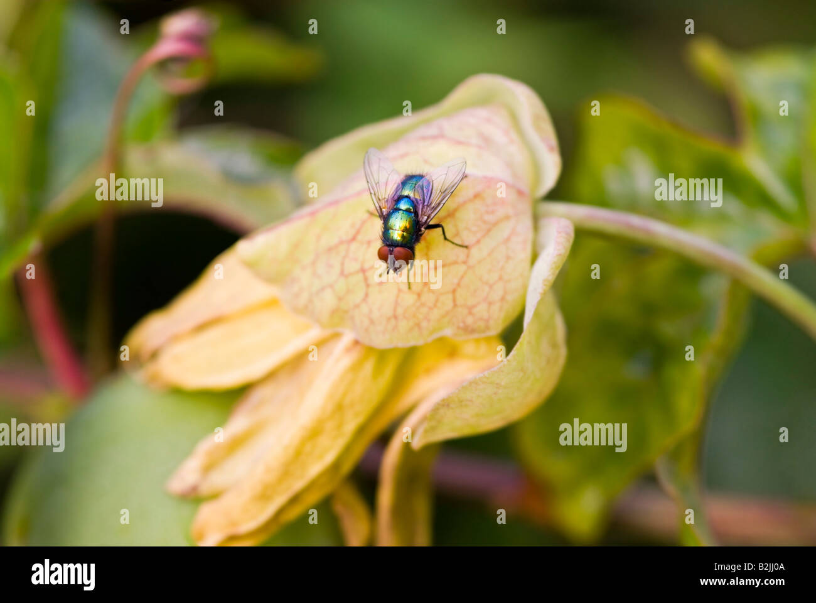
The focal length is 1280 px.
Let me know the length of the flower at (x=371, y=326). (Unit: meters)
0.047 m

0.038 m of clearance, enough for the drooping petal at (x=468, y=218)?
yes

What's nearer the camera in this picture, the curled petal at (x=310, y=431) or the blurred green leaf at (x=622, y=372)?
the curled petal

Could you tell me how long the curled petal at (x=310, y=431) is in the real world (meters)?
0.030 m

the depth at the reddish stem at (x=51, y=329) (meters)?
0.146 m

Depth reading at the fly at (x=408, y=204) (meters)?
0.106 m

